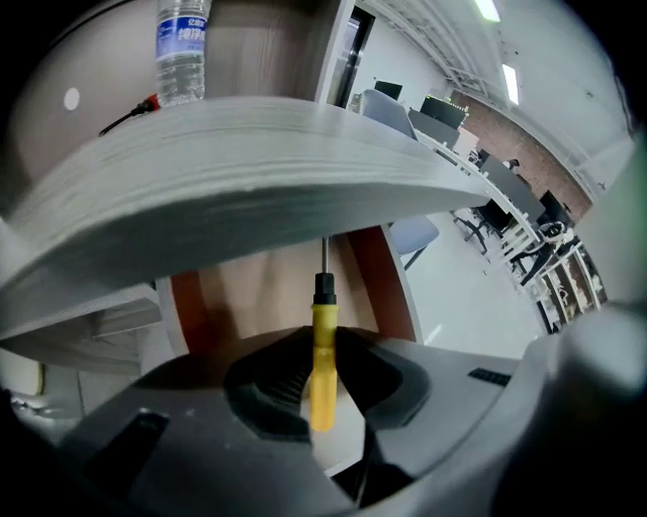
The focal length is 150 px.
Need to know the nearer one: the open drawer at [267, 293] or the screwdriver at [321, 363]. Format: JSON
Answer:
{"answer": "screwdriver"}
the surface at [365, 261] or the surface at [398, 298] nearer to camera
Format: JSON
Answer:
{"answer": "surface at [398, 298]"}
Can you tell how far the surface at [257, 285] is from the camera, in cm? A rough figure will do. Format: JSON
Answer:
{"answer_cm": 14}
